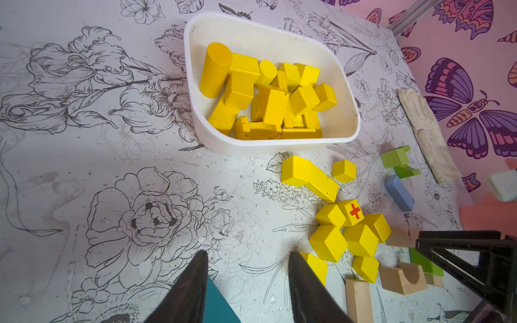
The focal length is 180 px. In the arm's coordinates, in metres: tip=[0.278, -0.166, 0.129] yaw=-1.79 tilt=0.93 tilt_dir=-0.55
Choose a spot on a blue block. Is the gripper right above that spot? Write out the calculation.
Blue block: pixel (399, 193)
Going straight down, the gripper lands at: (205, 249)
Offset right in the image ≈ 0.344 m
Offset up in the image ≈ 0.082 m
Image right, in the arm's axes = (cos(yaw), sin(yaw)) = (cos(-1.79), sin(-1.79)) = (-0.217, -0.976)
Image up, in the arm's axes = (-sin(yaw), cos(yaw)) = (0.976, -0.217)
Move = offset right × image right + offset up × image up = 0.344 × (-0.217, -0.976) + 0.082 × (0.976, -0.217) = (0.005, -0.354) m
Target = tip + move = (0.278, -0.166) + (0.005, -0.354) = (0.283, -0.520) m
Length of the move = √(0.005² + (-0.354)²) = 0.354 m
Lined up (within 0.02 m)? 0.354 ≥ 0.02, so no
